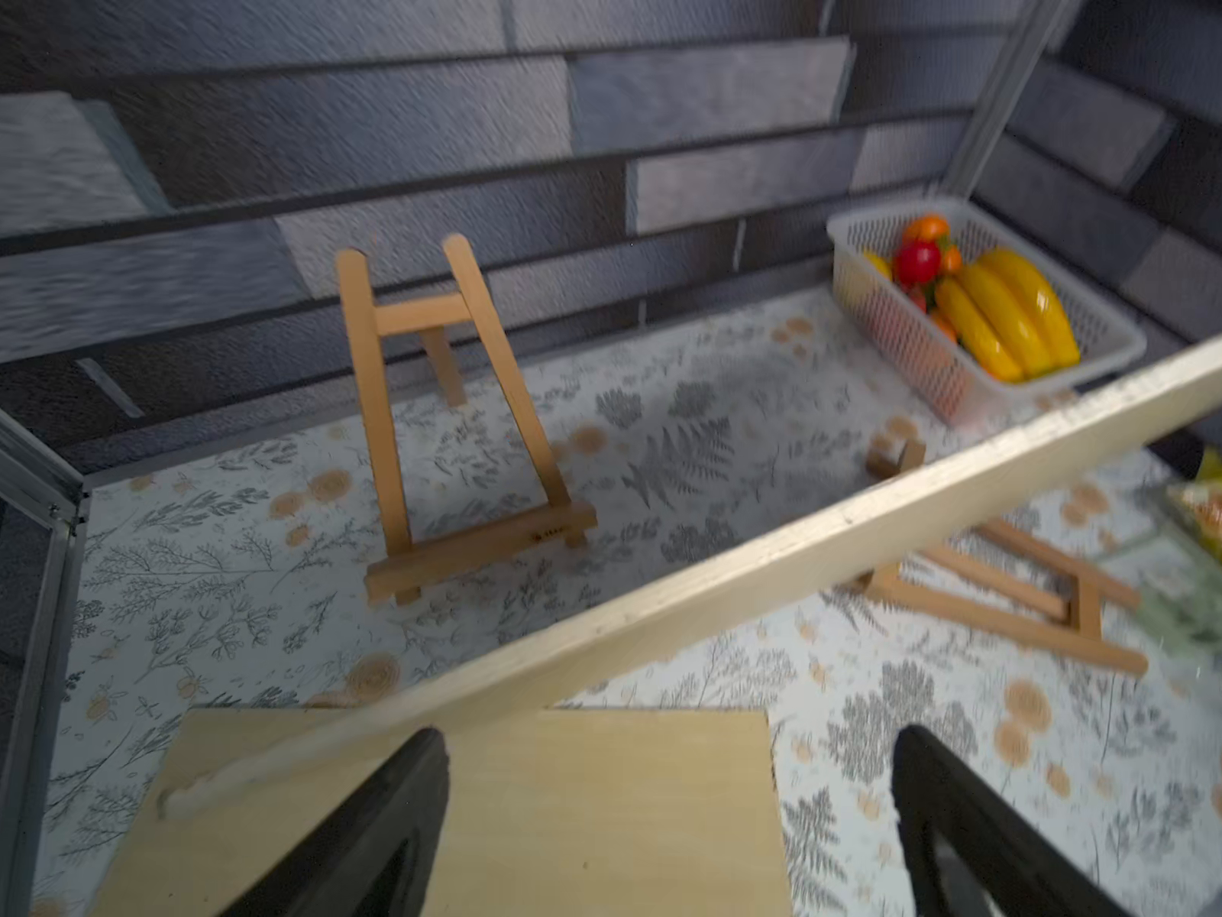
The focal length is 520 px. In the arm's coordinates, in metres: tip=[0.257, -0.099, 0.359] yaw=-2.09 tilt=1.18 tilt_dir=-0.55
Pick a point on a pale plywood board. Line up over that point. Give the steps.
Pale plywood board: at (609, 810)
Where the gripper would land: (636, 878)
Error right in the image ~ -0.021 m
Error up in the image ~ 0.036 m
Image right, in the arm's axes = (cos(yaw), sin(yaw)) = (cos(-2.09), sin(-2.09)) = (-0.496, -0.868)
Image up, in the arm's axes = (-sin(yaw), cos(yaw)) = (0.868, -0.496)
Move = error right * image right + error up * image up = -0.021 * (-0.496, -0.868) + 0.036 * (0.868, -0.496) = (0.042, 0.000) m
New position = tip + move = (0.257, -0.099) + (0.042, 0.000) = (0.299, -0.099) m
Distance to move = sqrt(0.042**2 + 0.000**2) = 0.042 m
Lined up already (within 0.02 m)? 0.042 >= 0.02, so no
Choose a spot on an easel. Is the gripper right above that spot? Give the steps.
Easel: at (415, 565)
Where the gripper would land: (636, 878)
Error right in the image ~ -0.186 m
Error up in the image ~ 0.189 m
Image right, in the arm's axes = (cos(yaw), sin(yaw)) = (cos(-2.09), sin(-2.09)) = (-0.496, -0.868)
Image up, in the arm's axes = (-sin(yaw), cos(yaw)) = (0.868, -0.496)
Move = error right * image right + error up * image up = -0.186 * (-0.496, -0.868) + 0.189 * (0.868, -0.496) = (0.256, 0.068) m
New position = tip + move = (0.257, -0.099) + (0.256, 0.068) = (0.513, -0.031) m
Distance to move = sqrt(0.256**2 + 0.068**2) = 0.265 m
Lined up (within 0.02 m)? 0.265 >= 0.02, so no
